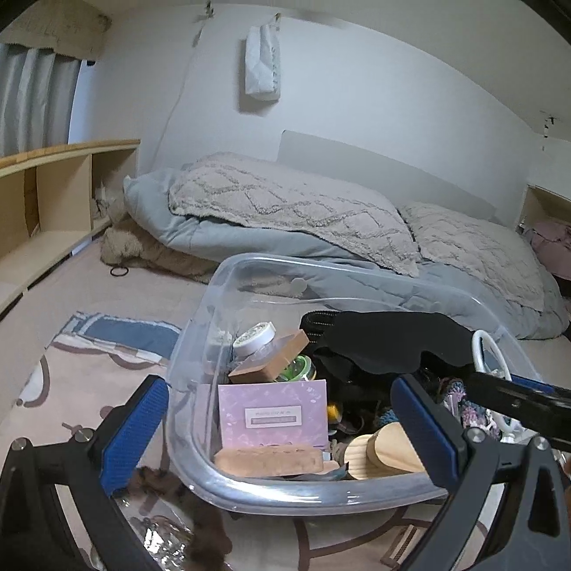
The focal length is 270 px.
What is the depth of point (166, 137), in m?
0.840
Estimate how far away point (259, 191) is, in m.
0.641
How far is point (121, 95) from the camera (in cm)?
70.3
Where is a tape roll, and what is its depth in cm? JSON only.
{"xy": [261, 334], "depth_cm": 30.0}
